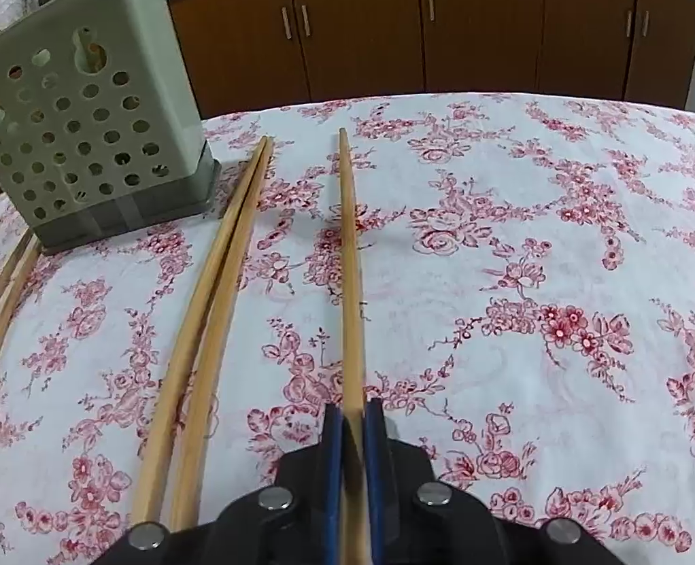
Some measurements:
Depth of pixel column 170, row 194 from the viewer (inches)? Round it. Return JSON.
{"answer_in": 9}
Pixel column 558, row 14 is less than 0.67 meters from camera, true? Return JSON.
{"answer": false}
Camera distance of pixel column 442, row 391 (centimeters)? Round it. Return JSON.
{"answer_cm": 13}
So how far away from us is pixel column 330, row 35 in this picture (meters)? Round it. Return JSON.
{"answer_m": 1.14}
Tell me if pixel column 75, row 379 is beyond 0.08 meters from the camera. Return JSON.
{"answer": true}
